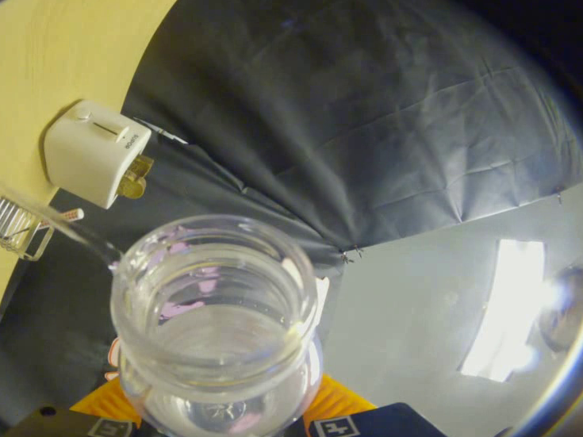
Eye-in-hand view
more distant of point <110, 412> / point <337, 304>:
point <337, 304>
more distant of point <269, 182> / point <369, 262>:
point <369, 262>
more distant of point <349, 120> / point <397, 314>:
point <397, 314>
